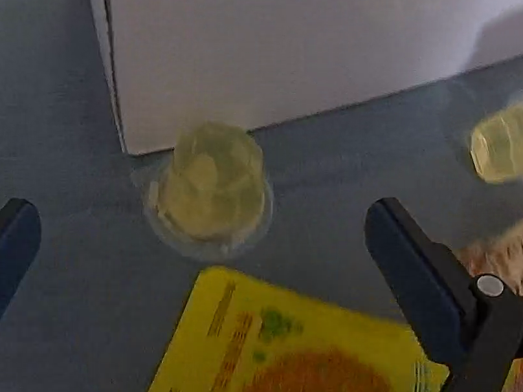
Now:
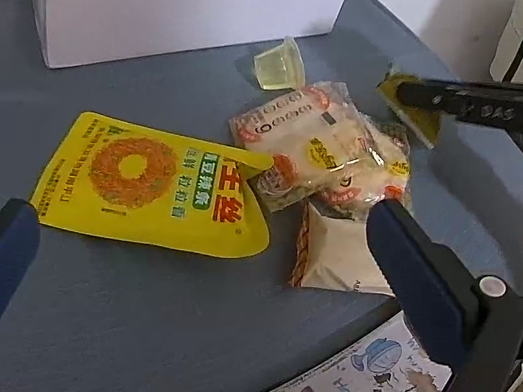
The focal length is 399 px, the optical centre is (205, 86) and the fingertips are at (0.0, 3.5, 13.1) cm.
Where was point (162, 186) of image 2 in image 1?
out of view
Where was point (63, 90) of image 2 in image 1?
[155, 202]
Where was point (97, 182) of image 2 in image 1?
out of view
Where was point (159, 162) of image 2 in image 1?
out of view
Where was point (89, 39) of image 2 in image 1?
[197, 86]
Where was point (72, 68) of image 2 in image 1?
[168, 151]
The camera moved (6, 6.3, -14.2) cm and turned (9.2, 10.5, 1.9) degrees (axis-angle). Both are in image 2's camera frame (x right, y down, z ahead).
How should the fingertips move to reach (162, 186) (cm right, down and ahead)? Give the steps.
In image 1: out of view, so can't triangulate
Depth by eye ≈ 20.0 cm
Right of the camera = (x - centre x) × depth / focal length = (162 - 205) × 20.0 / 399 = -2.2 cm
Down from the camera = (y - centre y) × depth / focal length = (186 - 86) × 20.0 / 399 = 5.0 cm
Offset = (right, down, depth) - fingertips = (-2.2, 5.0, 20.0) - (0.0, 3.5, 13.1) = (-2.2, 1.5, 6.9) cm
Between the fingers? no
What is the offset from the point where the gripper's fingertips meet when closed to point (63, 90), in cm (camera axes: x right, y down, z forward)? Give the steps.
In image 1: (155, 202)
Lens distortion: small
Without the rotation = (155, 202) rotated by (-9.2, -10.5, -1.9) degrees = (78, 286)
Disparity in y = 286 - 90 = 196 px
Pixels from centre = 286 - 86 = 200 px
Depth = (focal length × move down - pixels from centre × move ahead) / disparity = (399 × 6.3 - 200 × (-14.2)) / 196 = (2513.7 - (-2840)) / 196 = 5353.7 / 196 = 27.3 cm
Right of the camera ≈ -10.2 cm
Down from the camera ≈ 0.3 cm
Offset = (right, down, depth) - fingertips = (-10.2, 0.3, 27.3) - (0.0, 3.5, 13.1) = (-10.2, -3.2, 14.2) cm
Between the fingers? no
